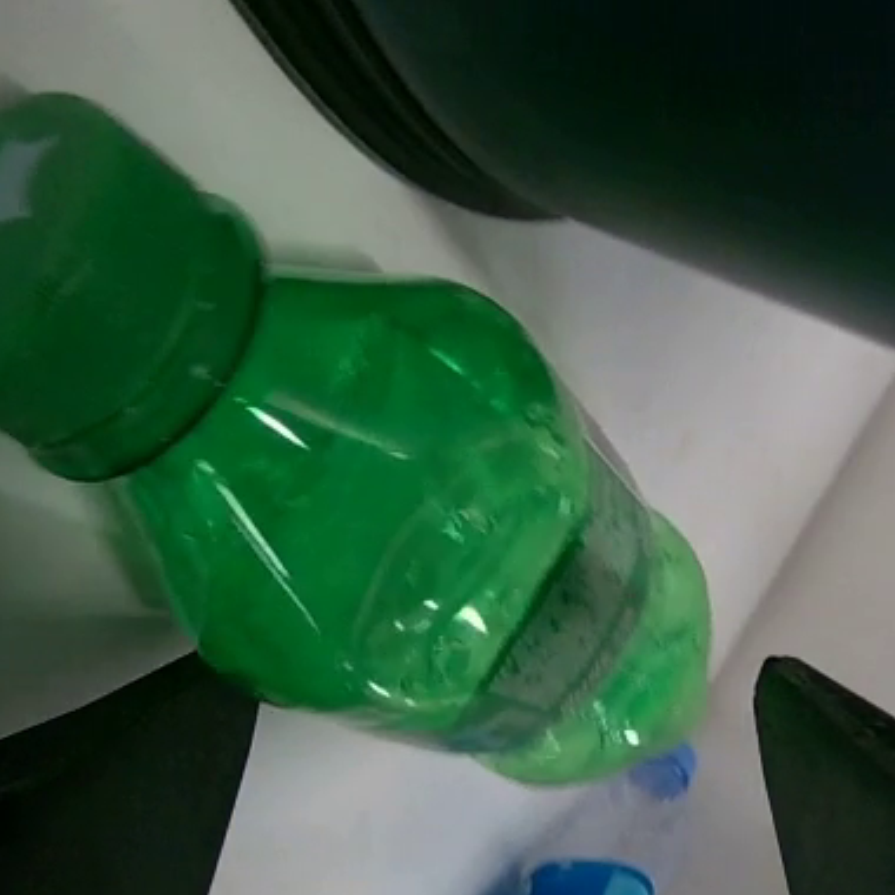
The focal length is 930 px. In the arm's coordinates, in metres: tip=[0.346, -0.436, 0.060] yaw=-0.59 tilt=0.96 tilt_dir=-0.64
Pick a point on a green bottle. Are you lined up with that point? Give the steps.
Green bottle: at (403, 542)
Spot straight below the gripper: (499, 672)
Gap right in the image ≈ -0.012 m
Gap up in the image ≈ 0.044 m
Image right, in the arm's axes = (cos(yaw), sin(yaw)) = (cos(-0.59), sin(-0.59)) = (0.831, -0.556)
Image up, in the arm's axes = (-sin(yaw), cos(yaw)) = (0.556, 0.831)
Move = gap right × image right + gap up × image up = -0.012 × (0.831, -0.556) + 0.044 × (0.556, 0.831) = (0.014, 0.043) m
Target = tip + move = (0.346, -0.436) + (0.014, 0.043) = (0.360, -0.393) m
Length of the move = √(0.014² + 0.043²) = 0.045 m
Lined up (within 0.02 m)? 0.045 ≥ 0.02, so no
